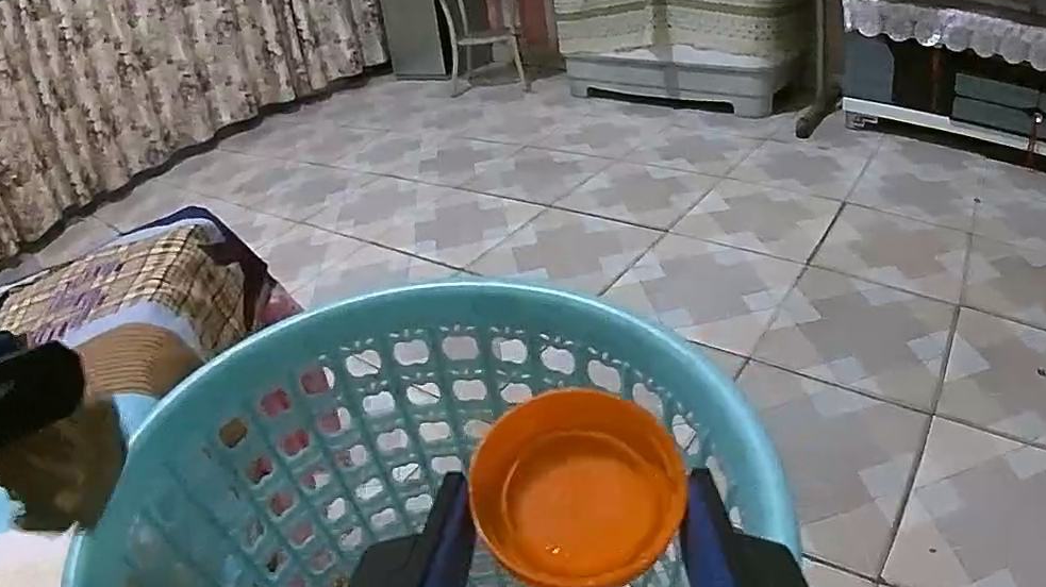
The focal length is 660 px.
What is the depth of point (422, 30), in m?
2.62
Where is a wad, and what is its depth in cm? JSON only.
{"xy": [62, 469], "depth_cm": 12.3}
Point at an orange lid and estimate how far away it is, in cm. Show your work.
Pixel: (578, 490)
Opposite edges: (484, 538), (674, 443)
Size in the image = sqrt((674 - 484)^2 + (538 - 443)^2) = 212 px
Real size: about 4.1 cm
Distance from the camera = focal length * real size / size in the image = 660 * 4.1 / 212 = 12.8 cm
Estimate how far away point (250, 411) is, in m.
0.27
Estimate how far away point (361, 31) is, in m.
2.75
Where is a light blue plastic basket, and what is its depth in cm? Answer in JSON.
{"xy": [232, 384], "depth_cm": 25.8}
